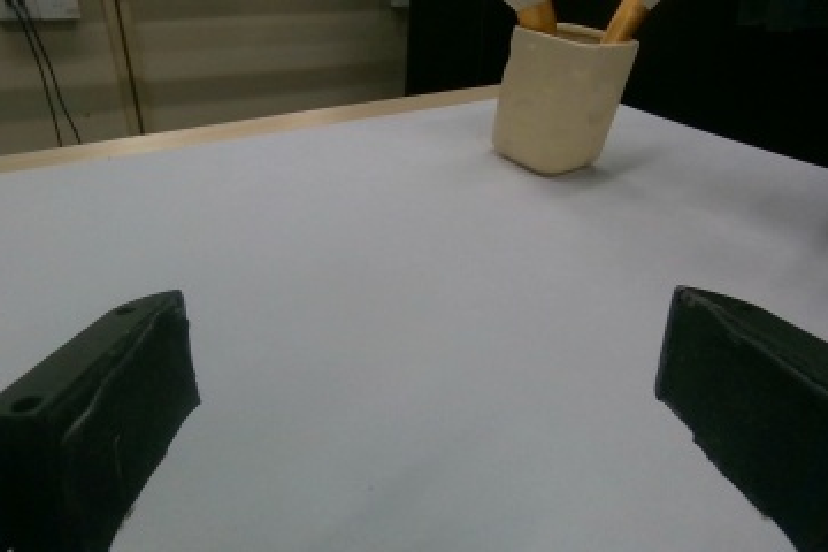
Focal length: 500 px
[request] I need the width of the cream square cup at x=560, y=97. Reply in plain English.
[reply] The real width of the cream square cup at x=560, y=97 is roughly 9.6 cm.
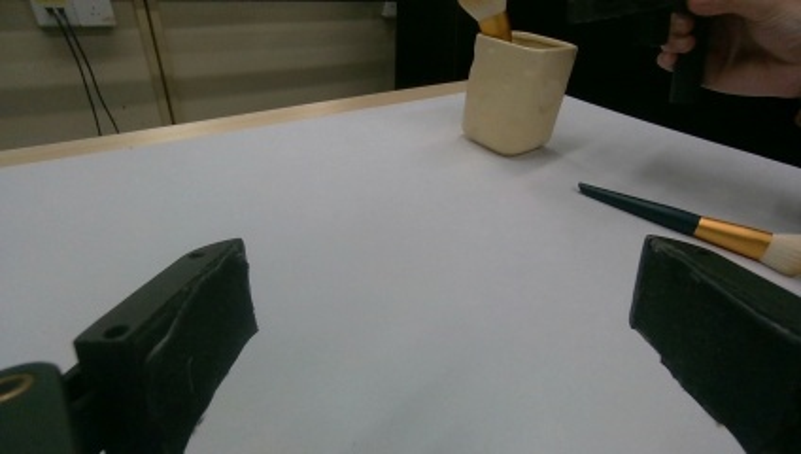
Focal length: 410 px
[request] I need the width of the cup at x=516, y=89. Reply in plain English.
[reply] The real width of the cup at x=516, y=89 is roughly 9.6 cm.
